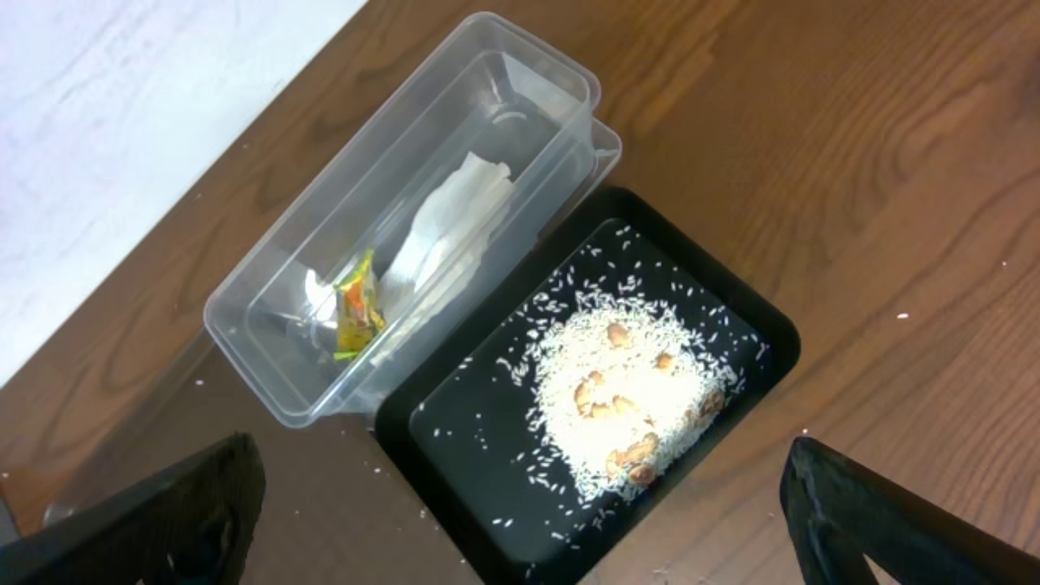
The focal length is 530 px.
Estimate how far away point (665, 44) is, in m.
0.47
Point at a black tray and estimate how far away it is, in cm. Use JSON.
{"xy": [460, 465], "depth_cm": 41.4}
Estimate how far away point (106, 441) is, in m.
0.50
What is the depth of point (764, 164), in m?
0.42
